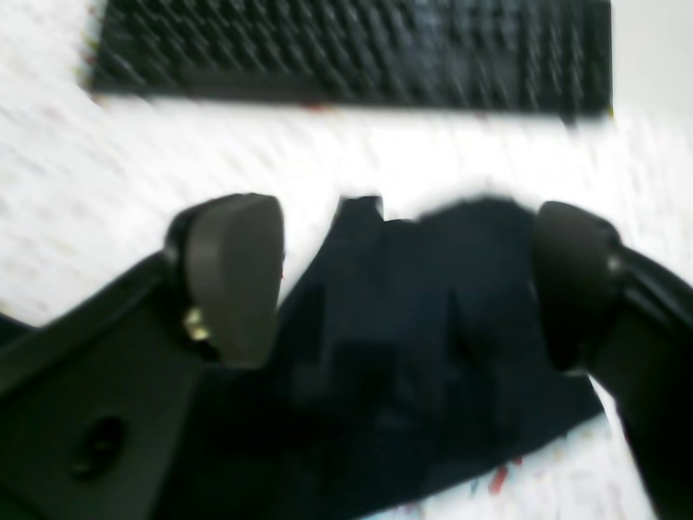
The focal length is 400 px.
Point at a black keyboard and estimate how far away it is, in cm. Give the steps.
Pixel: (478, 55)
Opposite edges: (97, 58), (611, 58)
Size in pixels = 611 - 97 = 514 px
True size: about 41.6 cm
Distance = focal length * true size / size in pixels = 400 * 41.6 / 514 = 32.4 cm
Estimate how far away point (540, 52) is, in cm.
32.8
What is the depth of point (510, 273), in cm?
30.1
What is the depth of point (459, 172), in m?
0.32
